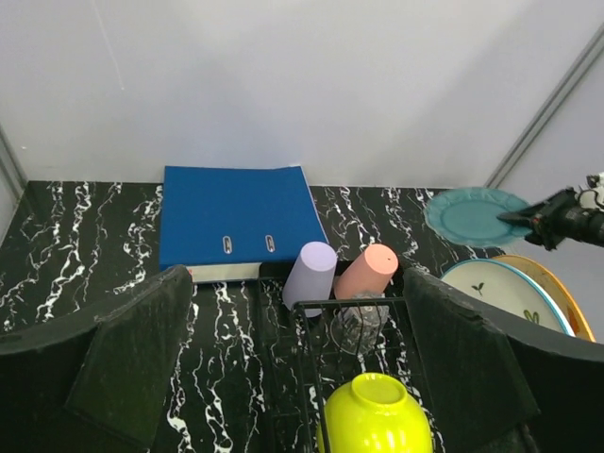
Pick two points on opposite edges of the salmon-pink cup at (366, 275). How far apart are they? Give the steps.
True size ≈ 7.0 cm
Edges: (352, 263), (383, 290)
Apparent size = √((383 - 352)² + (290 - 263)²) = 41 px
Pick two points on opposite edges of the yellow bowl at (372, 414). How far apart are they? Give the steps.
True size ≈ 9.1 cm
Edges: (325, 412), (424, 412)
Apparent size = 424 - 325 = 99 px
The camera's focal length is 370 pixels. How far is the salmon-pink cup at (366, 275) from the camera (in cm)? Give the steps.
Distance = focal length · true size / apparent size = 370 · 7.0 / 41 = 63.2 cm
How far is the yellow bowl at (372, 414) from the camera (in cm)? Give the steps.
Distance = focal length · true size / apparent size = 370 · 9.1 / 99 = 34.0 cm
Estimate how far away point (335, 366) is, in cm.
64.0
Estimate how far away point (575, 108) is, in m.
0.840
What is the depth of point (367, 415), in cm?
32.1
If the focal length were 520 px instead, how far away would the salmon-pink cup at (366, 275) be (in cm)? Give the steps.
Distance = focal length · true size / apparent size = 520 · 7.0 / 41 = 88.8 cm
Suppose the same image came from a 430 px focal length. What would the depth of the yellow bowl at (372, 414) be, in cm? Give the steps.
Distance = focal length · true size / apparent size = 430 · 9.1 / 99 = 39.5 cm
